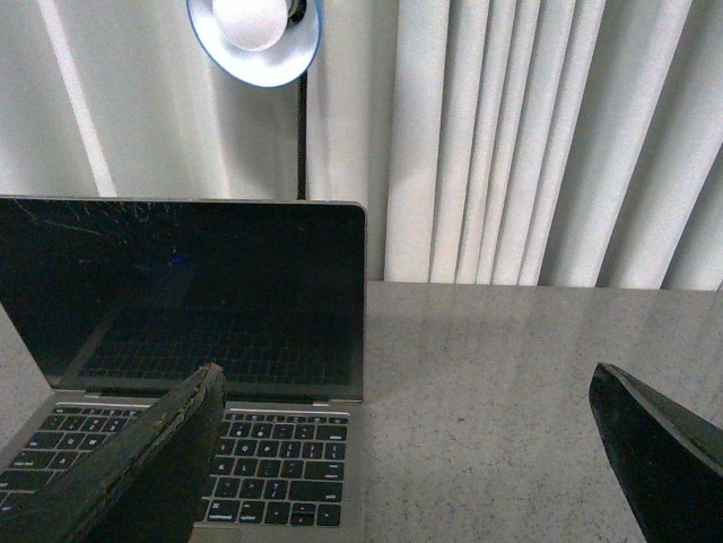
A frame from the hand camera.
how should the end effector move to reach the white bulb at [257, 34], relative to itself
I need it in cm.
Answer:
Left by 9.5cm, up by 5.8cm, forward by 33.8cm.
